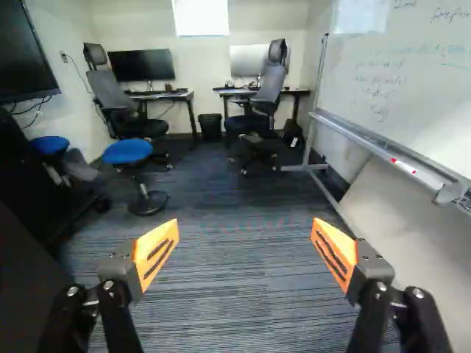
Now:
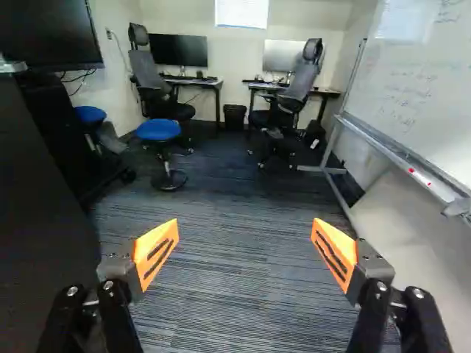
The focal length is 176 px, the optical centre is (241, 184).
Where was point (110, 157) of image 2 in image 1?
[81, 186]
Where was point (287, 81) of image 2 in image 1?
[258, 84]
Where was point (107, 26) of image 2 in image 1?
[61, 50]
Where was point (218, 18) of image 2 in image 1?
[178, 30]
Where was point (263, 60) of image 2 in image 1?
[230, 66]
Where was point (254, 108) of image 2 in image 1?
[229, 115]
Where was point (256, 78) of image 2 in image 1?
[226, 85]
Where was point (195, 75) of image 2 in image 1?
[163, 88]
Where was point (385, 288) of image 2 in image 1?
on the gripper
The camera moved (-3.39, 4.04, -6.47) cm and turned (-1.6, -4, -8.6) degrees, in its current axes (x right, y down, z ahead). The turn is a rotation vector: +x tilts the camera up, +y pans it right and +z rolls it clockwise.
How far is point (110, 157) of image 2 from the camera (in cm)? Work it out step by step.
Match in image 1: (81, 186)
Lens distortion: small
With the camera's turn undone = (81, 186) rotated by (1.6, 4, 8.6) degrees = (104, 159)
Shift in x = 104 - 110 = -6 px, too small to triangulate
Estimated depth ≈ 196.7 cm
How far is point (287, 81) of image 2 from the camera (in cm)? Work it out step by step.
Match in image 1: (258, 84)
Lens distortion: small
With the camera's turn undone = (258, 84) rotated by (1.6, 4, 8.6) degrees = (286, 81)
Shift in x = 286 - 287 = -1 px, too small to triangulate
Estimated depth ≈ 270.8 cm
